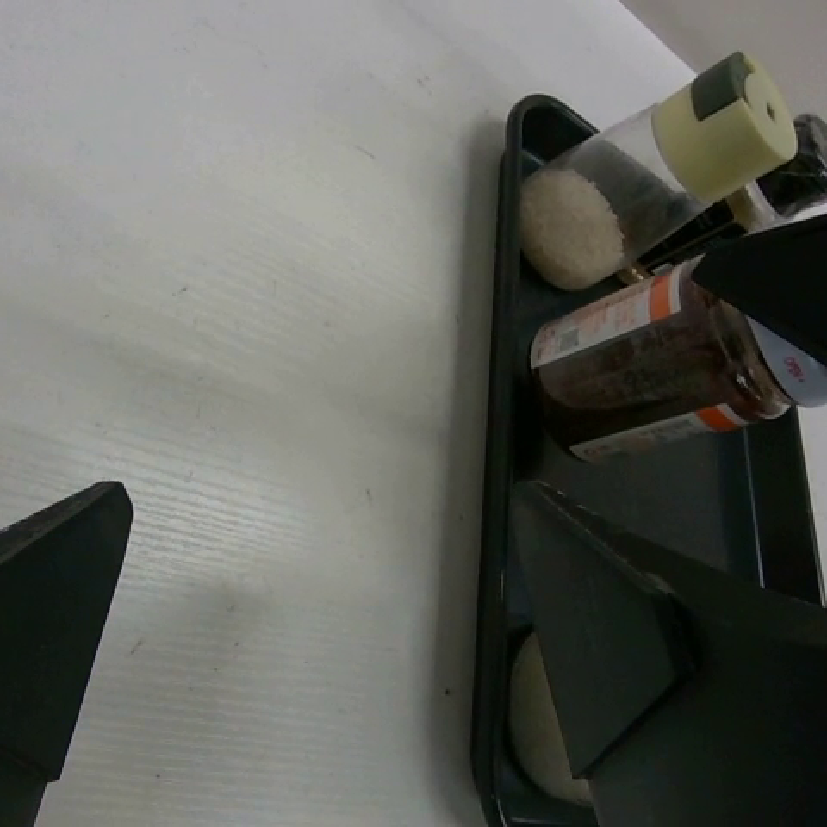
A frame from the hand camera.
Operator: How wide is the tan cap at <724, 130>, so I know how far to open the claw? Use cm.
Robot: About 5.4 cm
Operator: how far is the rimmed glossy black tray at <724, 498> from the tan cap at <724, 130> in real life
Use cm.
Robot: About 20.5 cm
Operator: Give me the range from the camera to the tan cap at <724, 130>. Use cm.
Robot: About 25.1 cm
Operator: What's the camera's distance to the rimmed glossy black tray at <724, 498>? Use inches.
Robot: About 14.6 in
